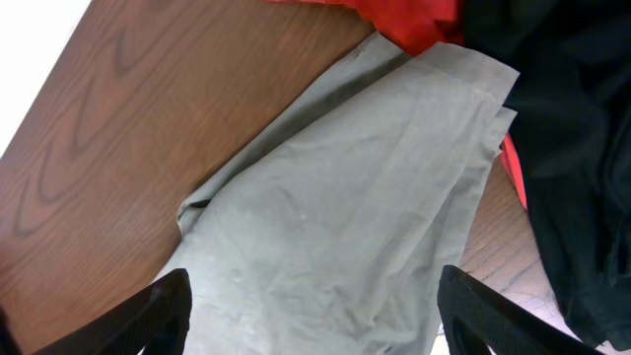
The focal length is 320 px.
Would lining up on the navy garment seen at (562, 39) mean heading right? yes
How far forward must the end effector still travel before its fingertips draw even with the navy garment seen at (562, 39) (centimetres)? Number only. 12.2
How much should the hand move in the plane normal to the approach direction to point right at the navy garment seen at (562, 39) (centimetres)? 13.9 to the right, 6.7 up
